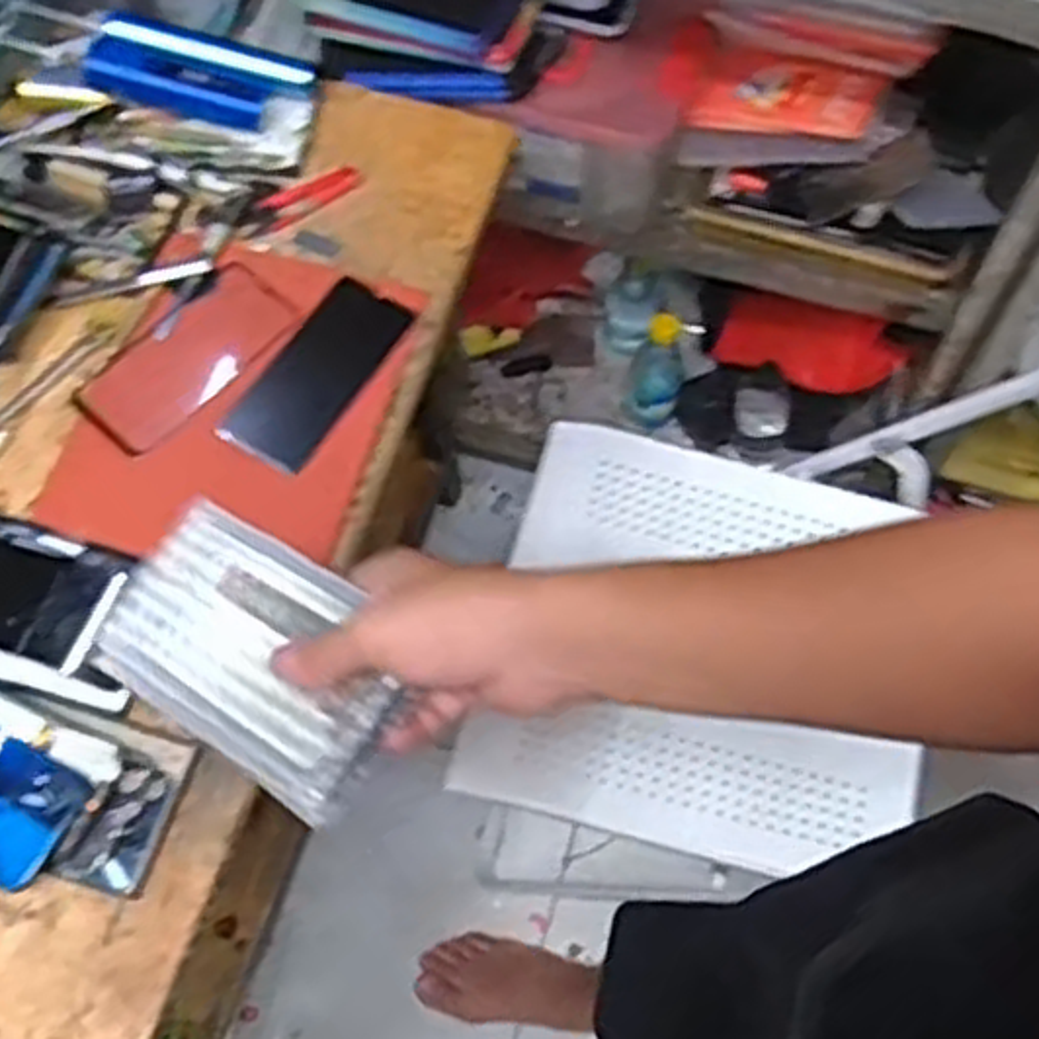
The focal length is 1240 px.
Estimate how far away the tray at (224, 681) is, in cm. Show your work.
Edges: (138, 565), (379, 745)
Actual size ≈ 14.1 cm
Apparent size = √((379 - 138)² + (745 - 565)²) = 301 px
Distance from the camera = focal length × actual size / apparent size = 1240 × 14.1 / 301 = 58.1 cm
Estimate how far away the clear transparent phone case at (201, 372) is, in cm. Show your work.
Edges: (102, 430), (270, 290)
Actual size ≈ 15.8 cm
Apparent size = √((270 - 102)² + (430 - 290)²) = 219 px
Distance from the camera = focal length × actual size / apparent size = 1240 × 15.8 / 219 = 89.5 cm
